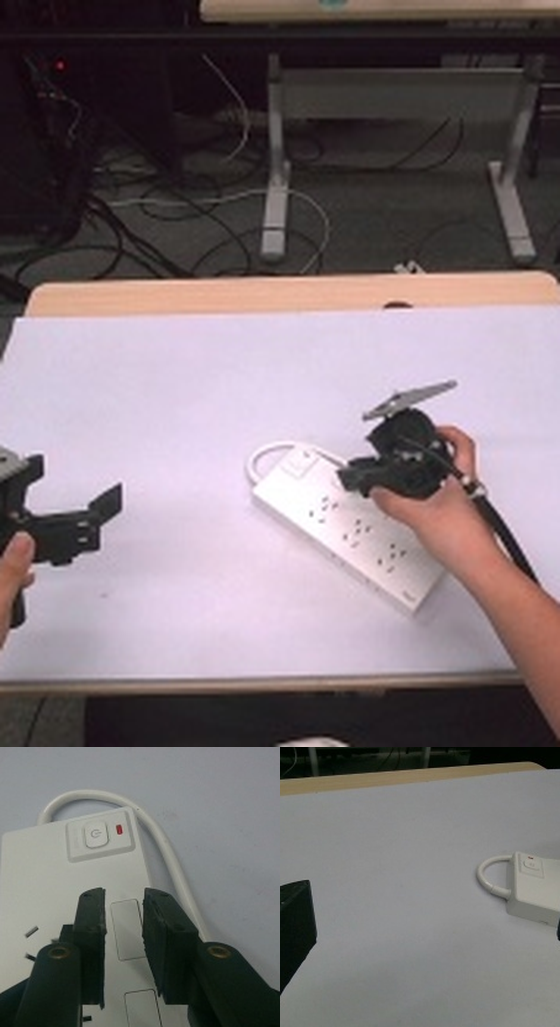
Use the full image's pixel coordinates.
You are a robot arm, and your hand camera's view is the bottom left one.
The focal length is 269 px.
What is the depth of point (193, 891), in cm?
15.8
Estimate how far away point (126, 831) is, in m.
0.151
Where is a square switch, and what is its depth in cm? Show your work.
Position in the image: (96, 835)
Edge pixels: (85, 836), (106, 833)
Size in pixels = sqrt((106 - 85)^2 + (836 - 833)^2) = 21 px
Real size: about 1.2 cm
Distance from the camera = focal length * real size / size in pixels = 269 * 1.2 / 21 = 15.4 cm
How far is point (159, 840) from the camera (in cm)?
16.9
